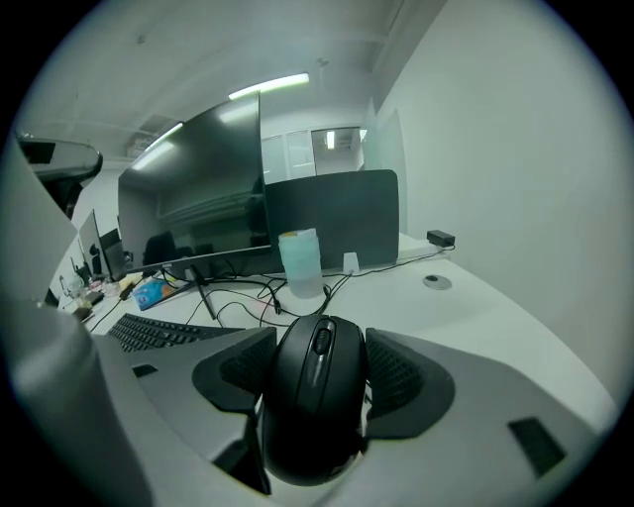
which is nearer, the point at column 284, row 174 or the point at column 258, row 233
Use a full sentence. Depth-wise, of the point at column 284, row 174 and the point at column 258, row 233, the nearer is the point at column 258, row 233.
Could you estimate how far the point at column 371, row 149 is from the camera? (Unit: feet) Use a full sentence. Relative to the camera, the point at column 371, row 149 sits at a depth of 7.5 feet.
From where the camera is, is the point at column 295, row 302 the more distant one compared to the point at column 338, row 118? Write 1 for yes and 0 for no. 0
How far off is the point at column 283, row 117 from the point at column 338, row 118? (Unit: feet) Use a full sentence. A straight line from the point at column 338, row 118 to the point at column 283, row 117 would be 3.7 feet long.
